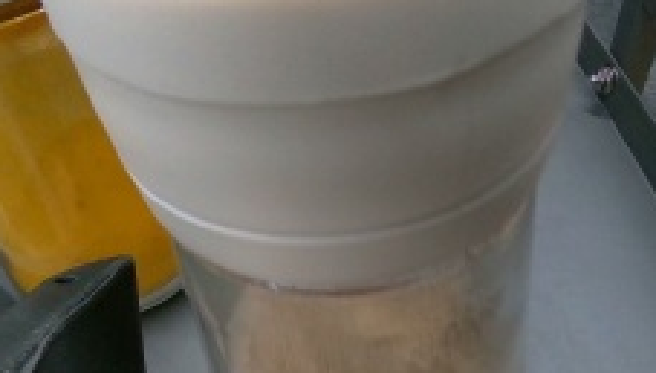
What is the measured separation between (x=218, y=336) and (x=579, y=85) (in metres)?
0.22

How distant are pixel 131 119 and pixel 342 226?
24 mm

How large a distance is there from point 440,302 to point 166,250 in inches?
4.92

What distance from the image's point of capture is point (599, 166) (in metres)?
0.23

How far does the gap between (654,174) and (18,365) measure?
8.21 inches

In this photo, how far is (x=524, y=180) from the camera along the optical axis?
0.242ft

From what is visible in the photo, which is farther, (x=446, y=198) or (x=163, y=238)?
(x=163, y=238)

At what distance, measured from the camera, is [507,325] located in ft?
0.32

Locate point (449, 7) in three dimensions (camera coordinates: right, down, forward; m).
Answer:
(0.010, -0.015, 0.053)

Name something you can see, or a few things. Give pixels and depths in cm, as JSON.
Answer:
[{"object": "white-lidded jar", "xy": [351, 229], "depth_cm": 6.6}]

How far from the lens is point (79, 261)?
179 mm

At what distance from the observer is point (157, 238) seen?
0.609 ft

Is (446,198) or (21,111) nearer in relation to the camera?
(446,198)

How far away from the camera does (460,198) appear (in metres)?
0.07

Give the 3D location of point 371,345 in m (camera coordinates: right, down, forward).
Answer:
(0.006, 0.022, 0.083)

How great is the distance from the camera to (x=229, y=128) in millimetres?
59

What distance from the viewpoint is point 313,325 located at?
0.08 m

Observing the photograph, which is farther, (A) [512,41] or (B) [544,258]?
(B) [544,258]
